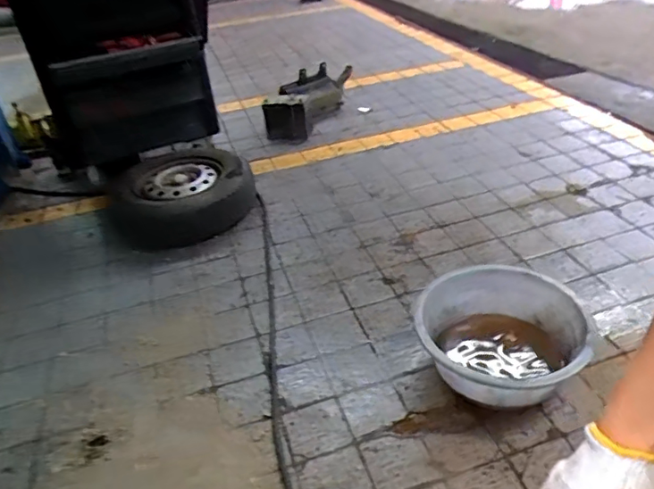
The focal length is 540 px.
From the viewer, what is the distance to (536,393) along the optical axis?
50.22 inches

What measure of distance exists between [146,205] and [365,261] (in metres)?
0.875

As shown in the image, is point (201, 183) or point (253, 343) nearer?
point (253, 343)

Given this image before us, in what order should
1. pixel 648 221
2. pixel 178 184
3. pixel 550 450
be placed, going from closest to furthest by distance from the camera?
pixel 550 450, pixel 648 221, pixel 178 184

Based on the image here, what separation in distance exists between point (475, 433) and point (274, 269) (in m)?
0.900

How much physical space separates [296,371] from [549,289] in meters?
0.733

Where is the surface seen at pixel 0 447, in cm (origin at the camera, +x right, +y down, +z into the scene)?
(-83.4, 51.9, 137.6)

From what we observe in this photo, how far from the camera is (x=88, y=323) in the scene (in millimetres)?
1762

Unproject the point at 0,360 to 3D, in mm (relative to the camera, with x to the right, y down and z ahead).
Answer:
(-1007, 360, 1661)

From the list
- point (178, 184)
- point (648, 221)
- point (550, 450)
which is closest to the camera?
point (550, 450)

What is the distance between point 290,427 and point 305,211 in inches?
39.98

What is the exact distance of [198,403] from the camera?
4.786 feet

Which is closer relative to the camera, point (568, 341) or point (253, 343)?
point (568, 341)

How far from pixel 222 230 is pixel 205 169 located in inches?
10.90

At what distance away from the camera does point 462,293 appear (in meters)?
1.511

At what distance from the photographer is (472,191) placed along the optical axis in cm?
222.8

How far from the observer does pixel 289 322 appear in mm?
1692

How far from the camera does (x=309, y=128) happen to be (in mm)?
2819

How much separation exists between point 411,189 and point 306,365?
103.2cm

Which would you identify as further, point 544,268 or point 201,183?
point 201,183

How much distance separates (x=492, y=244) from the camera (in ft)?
6.306

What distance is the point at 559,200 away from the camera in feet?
6.890

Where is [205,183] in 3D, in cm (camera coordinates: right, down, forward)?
(-48.4, -24.5, 215.4)
